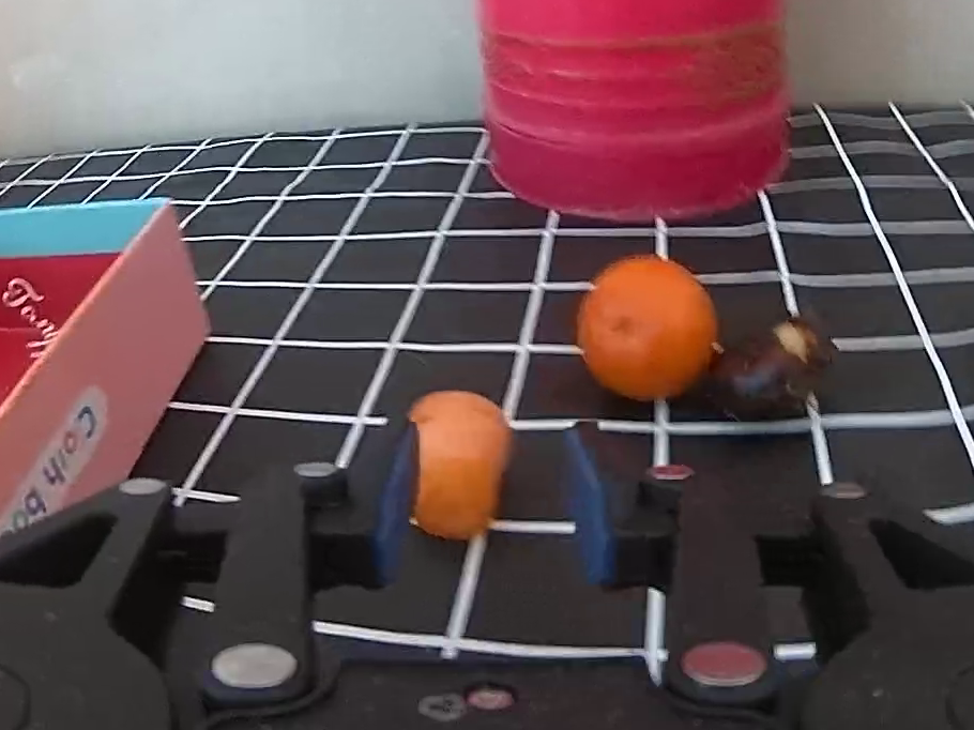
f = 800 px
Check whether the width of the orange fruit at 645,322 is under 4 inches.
yes
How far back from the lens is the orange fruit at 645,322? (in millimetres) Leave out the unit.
213
